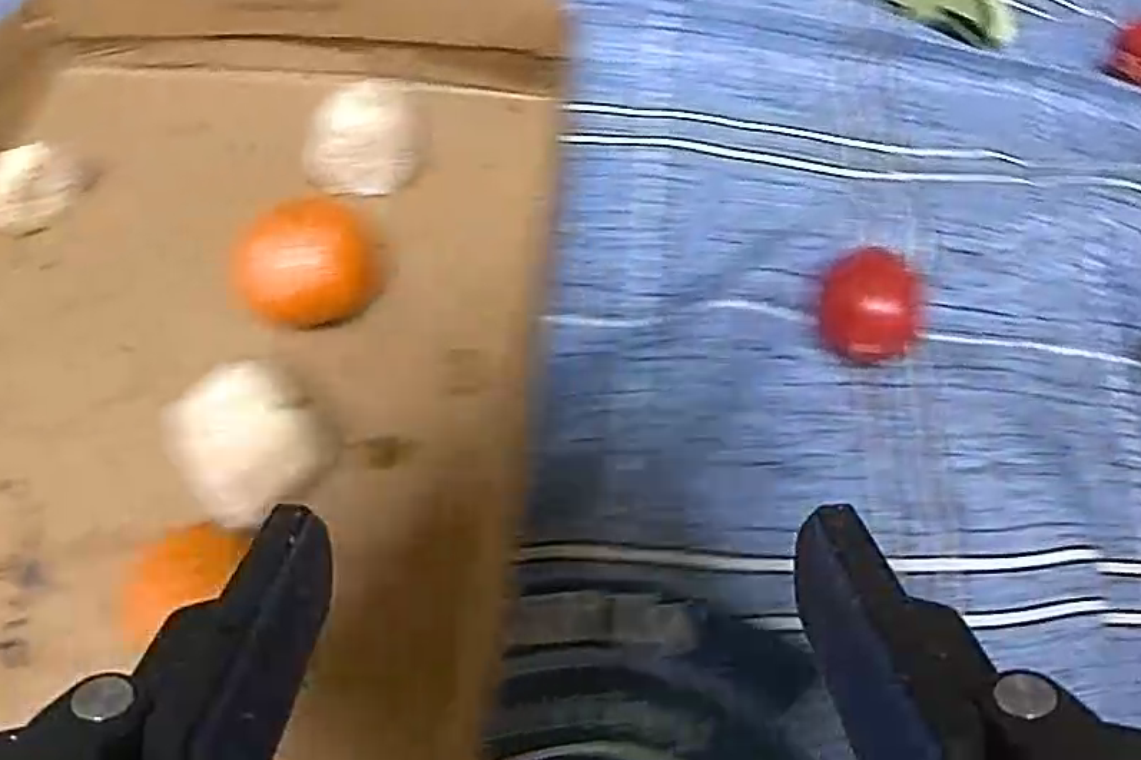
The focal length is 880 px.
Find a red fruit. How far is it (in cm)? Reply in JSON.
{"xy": [868, 302], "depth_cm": 21.7}
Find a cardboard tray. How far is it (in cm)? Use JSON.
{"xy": [183, 83], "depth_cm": 28.8}
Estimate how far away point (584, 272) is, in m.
0.246
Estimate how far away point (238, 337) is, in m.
0.223
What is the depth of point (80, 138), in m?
0.270
